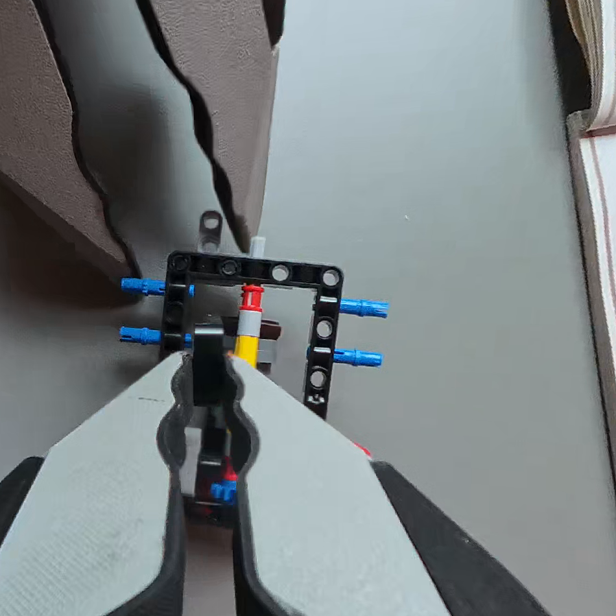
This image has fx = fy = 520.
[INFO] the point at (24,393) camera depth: 17.0 cm
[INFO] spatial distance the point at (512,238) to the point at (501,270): 1.3 cm
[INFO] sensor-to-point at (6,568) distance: 6.1 cm
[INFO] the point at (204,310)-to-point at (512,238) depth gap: 4.5 cm
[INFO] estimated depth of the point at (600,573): 24.1 cm
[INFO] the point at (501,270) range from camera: 23.5 cm
